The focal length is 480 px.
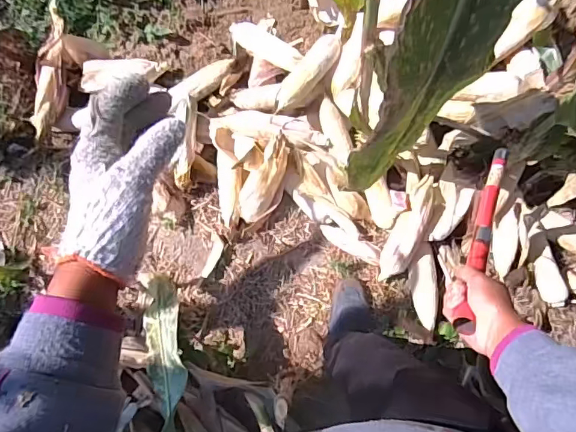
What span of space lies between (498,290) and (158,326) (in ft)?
2.531

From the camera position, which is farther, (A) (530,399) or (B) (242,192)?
(B) (242,192)

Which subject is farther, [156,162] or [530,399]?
[530,399]

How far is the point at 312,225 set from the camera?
1.278m

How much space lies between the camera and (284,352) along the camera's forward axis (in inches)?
48.35

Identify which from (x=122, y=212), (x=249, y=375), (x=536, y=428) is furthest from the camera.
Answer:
(x=249, y=375)

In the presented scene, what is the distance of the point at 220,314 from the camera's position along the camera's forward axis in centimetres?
127.0

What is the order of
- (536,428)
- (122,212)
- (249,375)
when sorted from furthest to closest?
(249,375) → (536,428) → (122,212)

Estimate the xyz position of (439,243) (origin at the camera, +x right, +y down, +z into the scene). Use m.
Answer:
(0.386, 0.071, 1.220)

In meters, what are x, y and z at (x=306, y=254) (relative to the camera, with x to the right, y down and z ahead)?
(0.048, 0.102, 1.258)

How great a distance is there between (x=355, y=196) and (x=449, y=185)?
230mm

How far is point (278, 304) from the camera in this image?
4.102 ft

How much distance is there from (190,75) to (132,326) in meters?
0.696

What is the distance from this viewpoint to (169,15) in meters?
1.303

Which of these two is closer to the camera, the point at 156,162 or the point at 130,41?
the point at 156,162

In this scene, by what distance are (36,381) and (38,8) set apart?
136.3cm

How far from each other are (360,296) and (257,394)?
1.114 feet

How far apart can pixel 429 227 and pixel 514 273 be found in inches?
9.40

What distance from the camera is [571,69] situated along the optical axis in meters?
0.702

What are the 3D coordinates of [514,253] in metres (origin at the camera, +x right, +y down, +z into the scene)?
(0.558, 0.093, 1.183)

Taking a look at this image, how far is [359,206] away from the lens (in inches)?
48.70

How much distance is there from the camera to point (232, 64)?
4.225 ft

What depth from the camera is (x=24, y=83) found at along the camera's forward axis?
1.371 m
